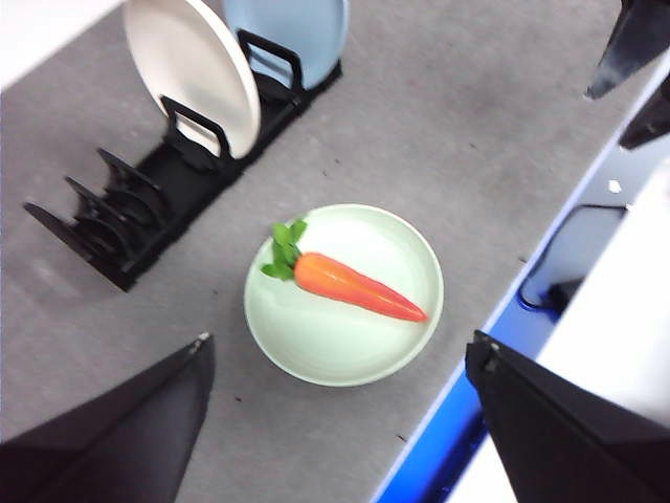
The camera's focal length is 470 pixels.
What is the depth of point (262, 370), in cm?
47.7
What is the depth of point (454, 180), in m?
0.561
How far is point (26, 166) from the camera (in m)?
0.648
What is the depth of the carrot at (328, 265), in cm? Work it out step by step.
Actual size ≈ 14.4 cm
Opposite edges: (272, 242), (402, 295)
Size in the image = √((402 − 272)² + (295 − 242)²) = 140 px
Distance from the camera = focal length × actual size / size in the image = 470 × 14.4 / 140 = 48.3 cm
